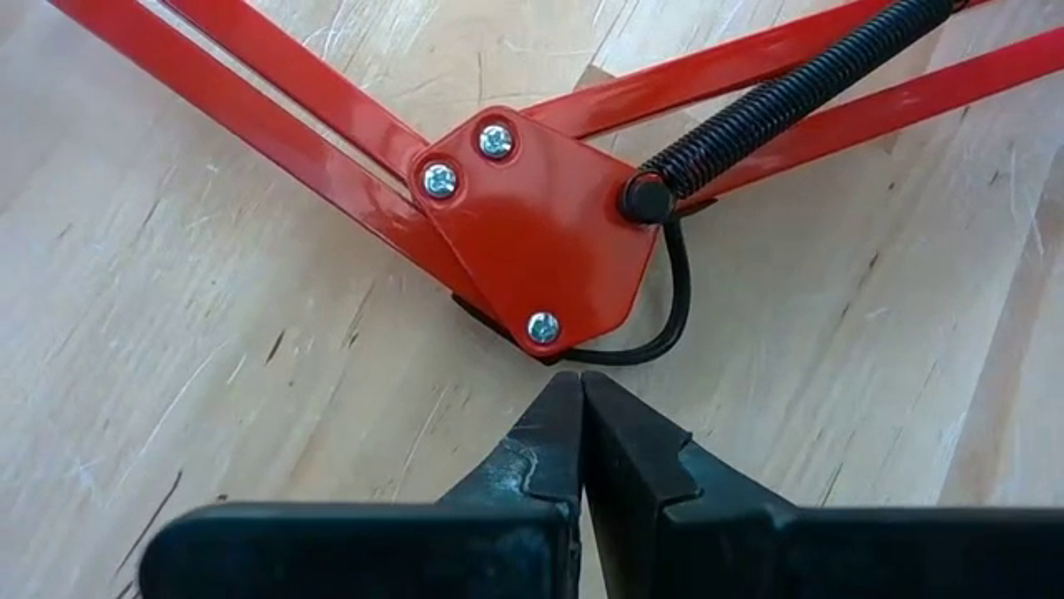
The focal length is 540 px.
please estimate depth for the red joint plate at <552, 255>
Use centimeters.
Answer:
about 11.3 cm
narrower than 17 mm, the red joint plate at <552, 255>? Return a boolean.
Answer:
false
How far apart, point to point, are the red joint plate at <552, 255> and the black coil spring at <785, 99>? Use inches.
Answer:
about 2.3 in
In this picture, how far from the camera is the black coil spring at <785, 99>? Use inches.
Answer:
about 4.4 in
